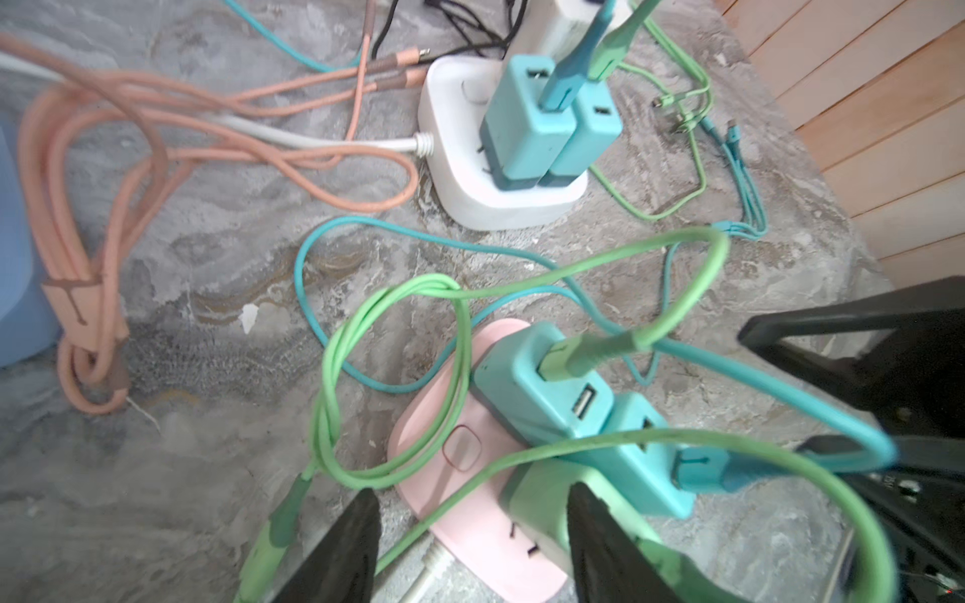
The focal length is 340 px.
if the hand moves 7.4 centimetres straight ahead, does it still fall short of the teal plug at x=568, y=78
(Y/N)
Y.

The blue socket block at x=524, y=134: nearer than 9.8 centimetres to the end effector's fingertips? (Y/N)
N.

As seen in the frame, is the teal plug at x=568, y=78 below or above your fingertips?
The teal plug at x=568, y=78 appears above the fingertips in the frame.

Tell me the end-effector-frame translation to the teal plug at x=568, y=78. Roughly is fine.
The gripper should go 4 centimetres to the right, 10 centimetres up and 10 centimetres forward.

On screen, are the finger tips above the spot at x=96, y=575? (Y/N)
Y.

